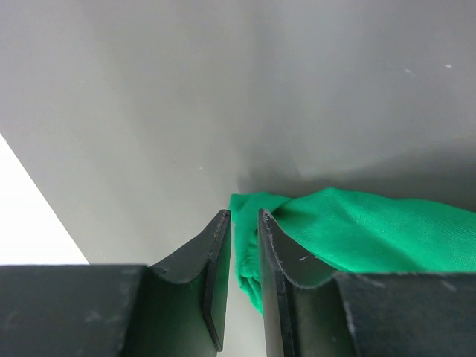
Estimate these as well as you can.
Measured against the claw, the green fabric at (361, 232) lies right.
